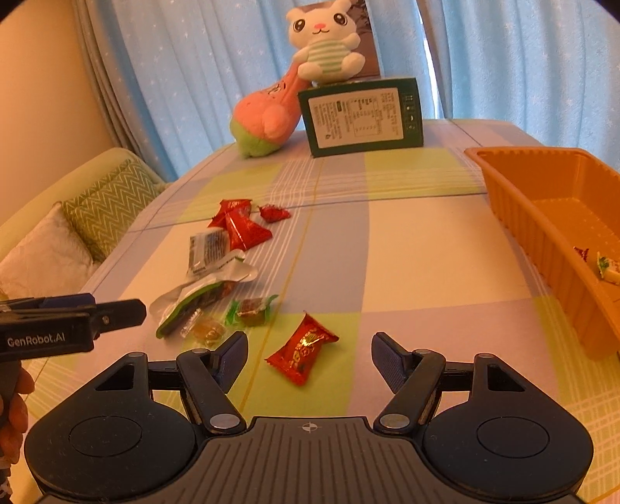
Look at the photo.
Range to the red candy seen at (302, 347)? I need it in metres. Roughly is fine. Number only.
0.19

Range to the surface at (240, 488)? I need it in metres. Roughly is fine. Number only.
0.04

Range to the ribbed orange plastic tray seen at (543, 233)? I need it in metres. Roughly is fine. Number only.
0.16

Range to the surface at (490, 139)? I need it in metres. Roughly is fine. Number only.
0.44

